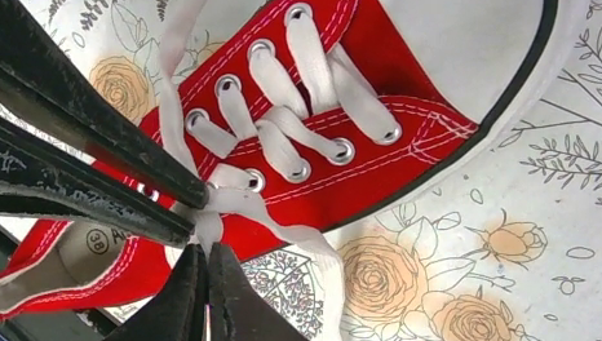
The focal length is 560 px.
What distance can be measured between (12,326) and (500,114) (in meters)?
0.307

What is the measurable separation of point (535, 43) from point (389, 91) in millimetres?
42

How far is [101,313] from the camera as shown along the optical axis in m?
0.302

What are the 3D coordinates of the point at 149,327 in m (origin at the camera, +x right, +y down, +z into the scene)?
(-0.024, 0.025, 0.086)

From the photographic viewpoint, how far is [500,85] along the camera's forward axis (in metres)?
0.177

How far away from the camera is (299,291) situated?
0.257 m

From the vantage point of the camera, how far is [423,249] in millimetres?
235

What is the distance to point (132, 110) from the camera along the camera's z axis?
0.871 feet

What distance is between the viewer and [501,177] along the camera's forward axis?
0.220 m

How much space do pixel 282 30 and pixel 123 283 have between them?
4.51 inches

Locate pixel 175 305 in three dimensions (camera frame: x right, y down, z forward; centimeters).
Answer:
(-2.2, 2.4, 9.6)

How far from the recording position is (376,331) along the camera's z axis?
250 millimetres

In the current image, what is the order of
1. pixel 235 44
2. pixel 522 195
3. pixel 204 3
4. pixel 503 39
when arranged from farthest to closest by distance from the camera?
pixel 204 3 → pixel 522 195 → pixel 235 44 → pixel 503 39

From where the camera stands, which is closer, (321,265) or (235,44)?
(235,44)

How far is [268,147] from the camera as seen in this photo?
189 millimetres

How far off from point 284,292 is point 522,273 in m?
0.099

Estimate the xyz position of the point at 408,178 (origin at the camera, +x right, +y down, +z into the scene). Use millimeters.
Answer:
(36, 3, 199)

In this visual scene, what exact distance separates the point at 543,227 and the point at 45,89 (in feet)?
0.593

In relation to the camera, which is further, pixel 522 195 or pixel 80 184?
pixel 522 195

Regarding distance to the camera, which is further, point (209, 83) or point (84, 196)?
point (209, 83)

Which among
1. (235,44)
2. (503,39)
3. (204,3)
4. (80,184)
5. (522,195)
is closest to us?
(80,184)

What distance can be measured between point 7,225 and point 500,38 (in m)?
0.277

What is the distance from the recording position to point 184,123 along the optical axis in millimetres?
193
